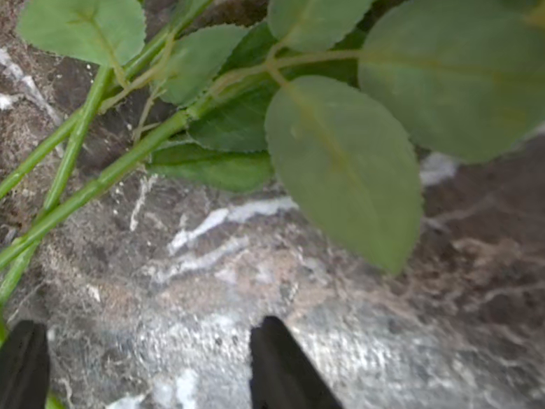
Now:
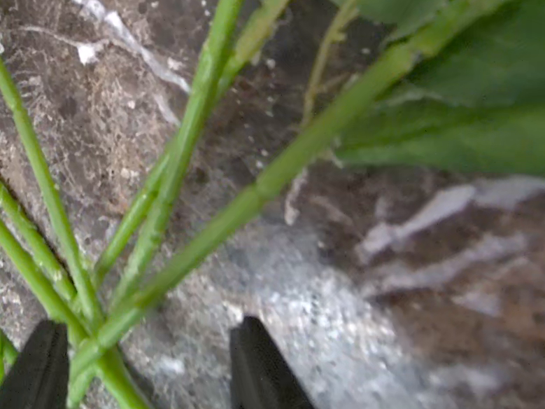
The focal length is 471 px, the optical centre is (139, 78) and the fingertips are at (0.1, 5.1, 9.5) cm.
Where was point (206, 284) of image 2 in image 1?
[76, 273]
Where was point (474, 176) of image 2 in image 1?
[226, 201]
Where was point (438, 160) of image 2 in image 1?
[191, 178]
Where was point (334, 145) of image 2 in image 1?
[147, 161]
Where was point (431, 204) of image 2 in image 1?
[207, 219]
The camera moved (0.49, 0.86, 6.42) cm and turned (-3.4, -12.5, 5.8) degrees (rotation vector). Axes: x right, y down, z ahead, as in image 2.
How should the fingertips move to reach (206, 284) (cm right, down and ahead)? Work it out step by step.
Same point in image 1: (76, 273)
Lens distortion: small, but non-square pixels can throw off triangulation
Estimated depth ≈ 13.3 cm
Right of the camera ≈ 1.9 cm
Down from the camera ≈ 5.4 cm
From the fingertips = (right, down, depth) - fingertips = (1.9, 5.4, 13.3) - (0.1, 5.1, 9.5) = (1.8, 0.3, 3.8) cm
Between the fingers? no
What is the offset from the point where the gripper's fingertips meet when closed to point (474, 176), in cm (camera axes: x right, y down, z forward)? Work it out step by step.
Same point in image 1: (226, 201)
Lens distortion: small
Without the rotation = (226, 201) rotated by (3.4, 12.5, -5.8) degrees = (348, 164)
Parallax in x = 348 - 474 = -126 px
Pixels from centre = 348 - 139 = 209 px
Depth = (focal length · move right - pixels from centre · move ahead) / parallax = (471 · 0.49 - 209 · 6.42) / (-126) = (230.79 - 1341.78) / (-126) = -1110.99 / (-126) = 8.8 cm
Right of the camera = (x - centre x) · depth / focal length = (474 - 139) · 8.8 / 471 = 6.3 cm
Down from the camera = (y - centre y) · depth / focal length = (176 - 78) · 8.8 / 471 = 1.8 cm
From the fingertips = (right, down, depth) - fingertips = (6.3, 1.8, 8.8) - (0.1, 5.1, 9.5) = (6.2, -3.3, -0.7) cm
Between the fingers? no
